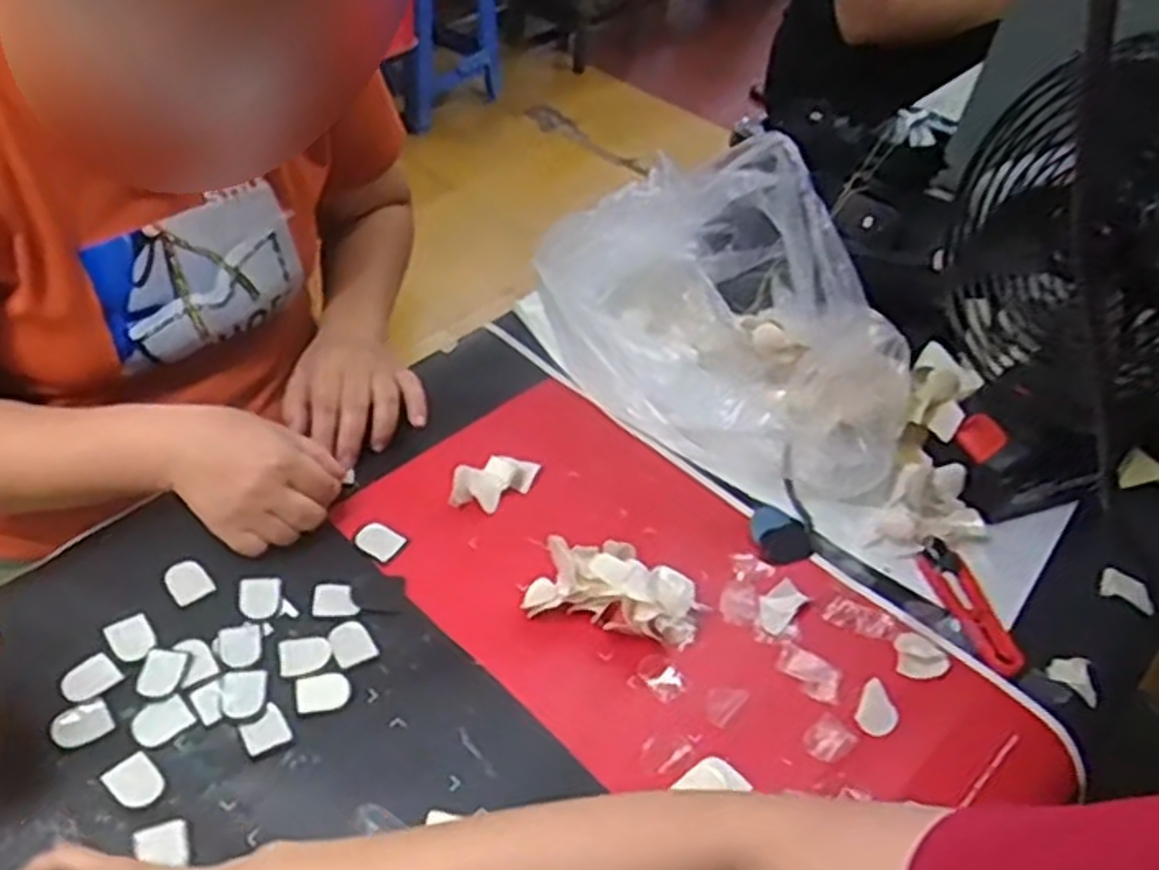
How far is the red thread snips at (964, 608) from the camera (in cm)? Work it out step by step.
Endpoints: (927, 543), (1014, 677)
True span ~ 10.3 cm
Apparent span = sqrt((1014 - 927)**2 + (677 - 543)**2) = 160 px
Focal length ~ 940 px
Depth = focal length * true span / apparent span = 940 * 10.3 / 160 = 60.5 cm
